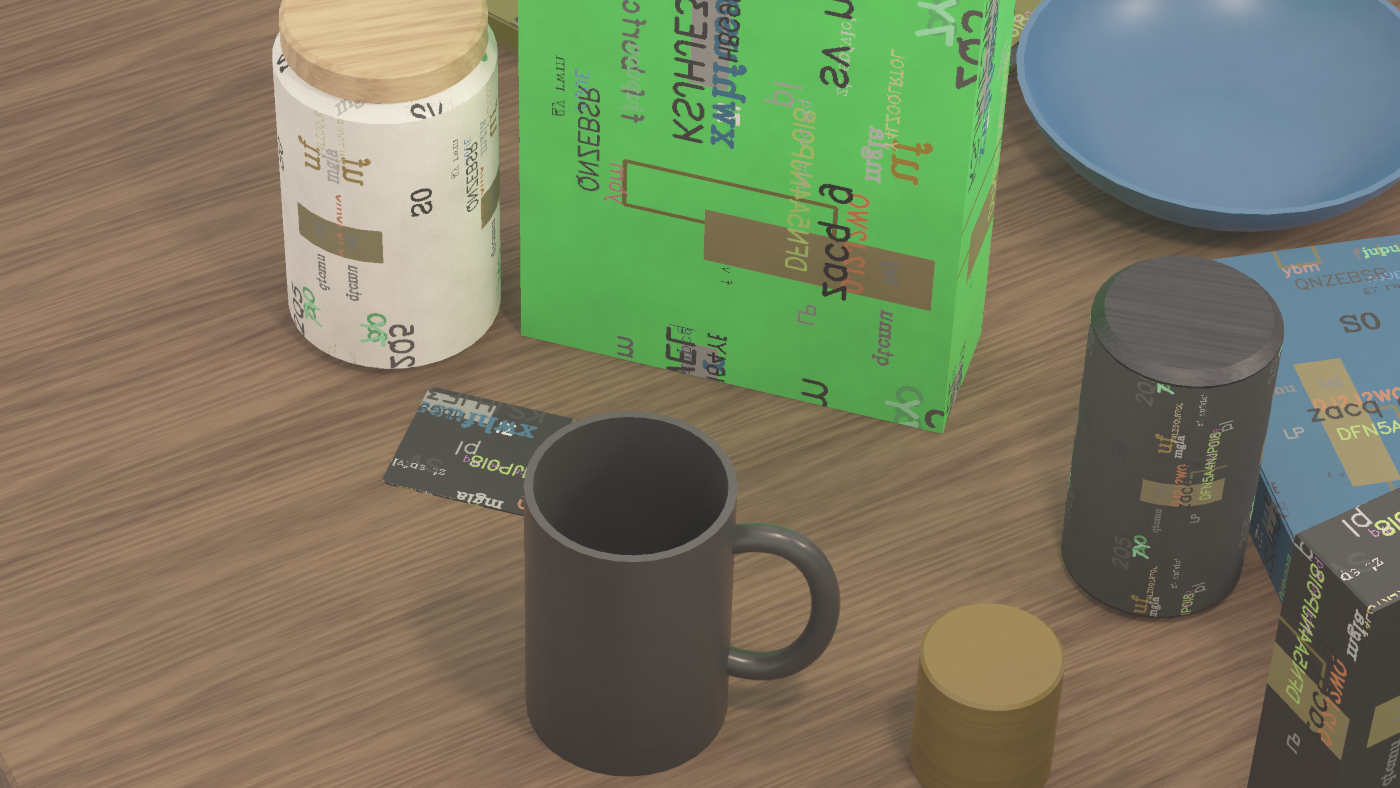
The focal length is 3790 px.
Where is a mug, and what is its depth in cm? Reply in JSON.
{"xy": [646, 618], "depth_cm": 124.6}
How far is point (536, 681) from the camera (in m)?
1.293
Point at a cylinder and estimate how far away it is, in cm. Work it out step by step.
Pixel: (986, 699)
Opposite edges: (916, 691), (1059, 705)
Apparent span = √((1059 - 916)² + (705 - 691)²) = 144 px
True span ≈ 4.8 cm
Depth = focal length · true span / apparent span = 3790 · 4.8 / 144 = 126.3 cm
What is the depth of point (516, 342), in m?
1.456
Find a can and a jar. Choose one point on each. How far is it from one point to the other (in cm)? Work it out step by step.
Can: at (1170, 435), depth ≈ 129.2 cm
Jar: at (389, 176), depth ≈ 137.0 cm
Offset across the image ≈ 28.8 cm
Depth offset = 137.0 - 129.2 = 7.8 cm
Distance = √(offset across the image² + depth offset²) = √(28.8² + 7.8²) = 29.8 cm
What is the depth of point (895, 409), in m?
1.424
